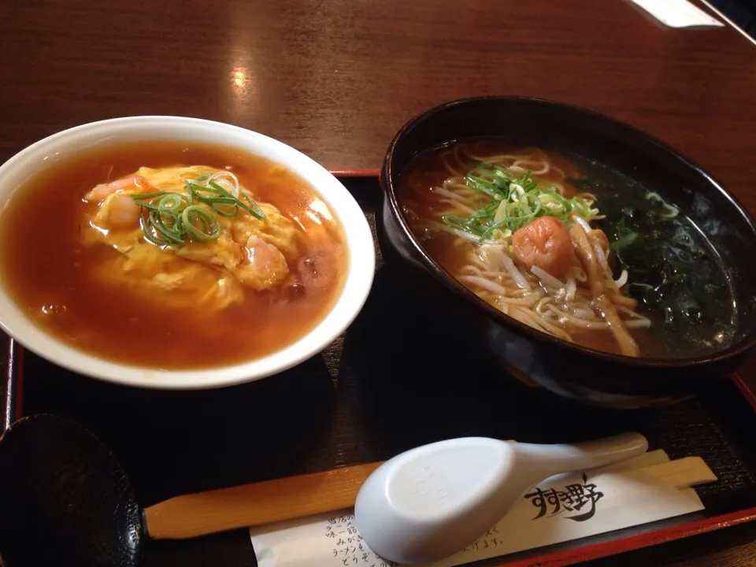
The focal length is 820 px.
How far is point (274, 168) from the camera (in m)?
0.495
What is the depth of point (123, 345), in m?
0.387
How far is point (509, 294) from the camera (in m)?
0.499
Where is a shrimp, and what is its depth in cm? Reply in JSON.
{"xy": [116, 187], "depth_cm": 44.6}
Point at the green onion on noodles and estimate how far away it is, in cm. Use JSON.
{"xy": [512, 202], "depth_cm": 54.3}
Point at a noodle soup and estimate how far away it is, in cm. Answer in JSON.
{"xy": [569, 250], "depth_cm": 49.3}
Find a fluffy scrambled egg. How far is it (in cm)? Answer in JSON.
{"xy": [192, 258], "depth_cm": 43.1}
